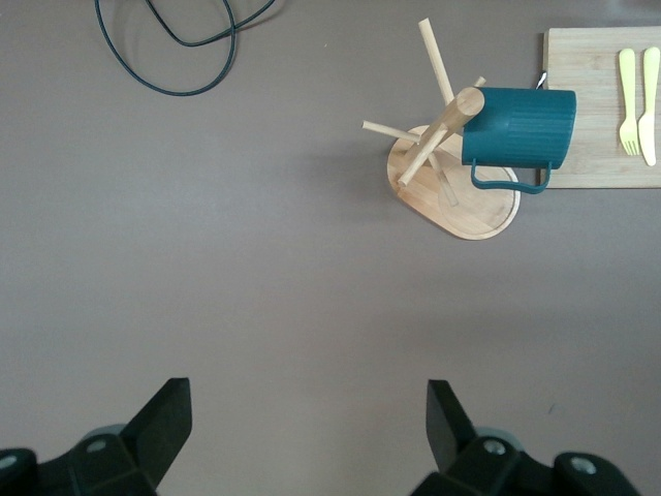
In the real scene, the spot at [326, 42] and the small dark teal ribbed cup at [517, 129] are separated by 37 cm, point to point.
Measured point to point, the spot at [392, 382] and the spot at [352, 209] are 29 cm apart.
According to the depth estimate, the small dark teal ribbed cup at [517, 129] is 38 cm from the camera.
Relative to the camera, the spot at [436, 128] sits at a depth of 41 cm.
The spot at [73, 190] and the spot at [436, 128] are 57 cm apart.
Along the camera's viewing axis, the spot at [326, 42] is 62 cm out.
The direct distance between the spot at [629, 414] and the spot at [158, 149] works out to 87 cm.
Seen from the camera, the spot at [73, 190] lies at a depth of 64 cm.
